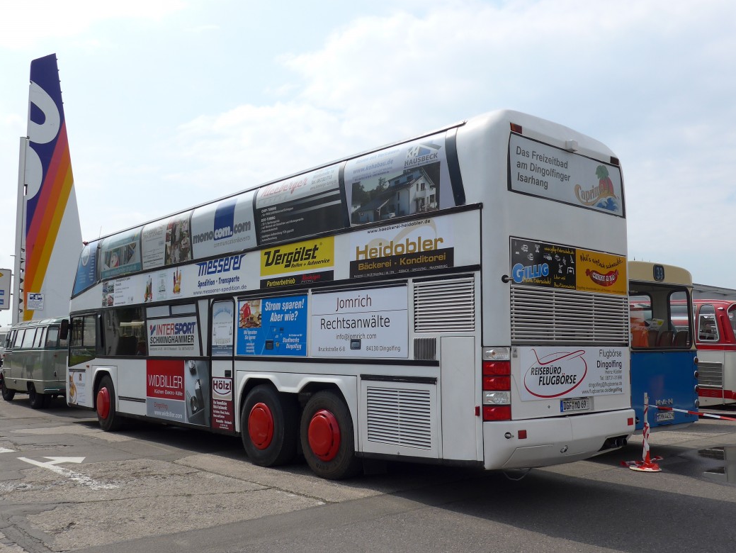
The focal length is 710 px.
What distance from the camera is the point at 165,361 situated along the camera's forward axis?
443 inches

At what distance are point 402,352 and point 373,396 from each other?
63 centimetres

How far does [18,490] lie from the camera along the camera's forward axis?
25.1 feet

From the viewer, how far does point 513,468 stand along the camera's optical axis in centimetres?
679

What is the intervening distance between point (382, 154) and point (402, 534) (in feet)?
13.1

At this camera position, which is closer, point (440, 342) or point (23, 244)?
point (440, 342)

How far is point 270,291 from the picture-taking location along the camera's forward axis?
9.12 meters

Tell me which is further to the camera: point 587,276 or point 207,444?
point 207,444

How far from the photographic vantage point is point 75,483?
26.4 feet

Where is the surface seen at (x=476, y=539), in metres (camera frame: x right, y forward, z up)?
(0.87, 5.69, -2.10)

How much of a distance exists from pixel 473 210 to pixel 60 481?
558 cm

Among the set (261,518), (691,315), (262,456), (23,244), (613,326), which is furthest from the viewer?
(23,244)

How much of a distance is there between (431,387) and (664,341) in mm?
5117

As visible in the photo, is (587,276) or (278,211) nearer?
(587,276)

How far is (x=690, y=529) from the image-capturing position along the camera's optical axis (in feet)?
19.5

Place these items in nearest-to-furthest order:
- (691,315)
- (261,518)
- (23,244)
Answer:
(261,518) < (691,315) < (23,244)

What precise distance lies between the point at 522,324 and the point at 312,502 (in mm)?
2690

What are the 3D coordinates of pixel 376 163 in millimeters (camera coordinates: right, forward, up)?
(93, 7810, 1233)

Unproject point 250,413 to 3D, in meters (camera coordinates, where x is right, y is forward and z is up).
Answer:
(-1.53, 9.30, -1.79)

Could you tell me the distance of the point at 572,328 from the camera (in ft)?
23.3

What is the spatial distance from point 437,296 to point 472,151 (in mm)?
1418

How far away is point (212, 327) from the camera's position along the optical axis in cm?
1016

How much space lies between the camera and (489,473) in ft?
28.3
